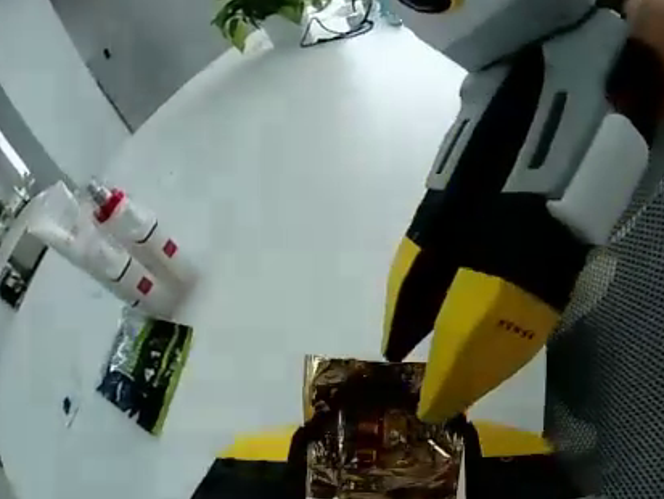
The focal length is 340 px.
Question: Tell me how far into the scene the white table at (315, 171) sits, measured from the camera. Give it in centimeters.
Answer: 40.0 centimeters from the camera.

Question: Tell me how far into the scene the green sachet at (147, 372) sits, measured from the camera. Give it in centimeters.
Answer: 30.5 centimeters from the camera.

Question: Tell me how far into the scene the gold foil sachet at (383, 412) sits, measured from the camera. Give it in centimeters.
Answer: 11.6 centimeters from the camera.

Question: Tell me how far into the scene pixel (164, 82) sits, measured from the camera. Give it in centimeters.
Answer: 261.4 centimeters from the camera.

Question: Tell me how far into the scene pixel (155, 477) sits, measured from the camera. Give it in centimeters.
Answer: 23.1 centimeters from the camera.

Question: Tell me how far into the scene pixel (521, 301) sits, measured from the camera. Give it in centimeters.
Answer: 6.6 centimeters from the camera.

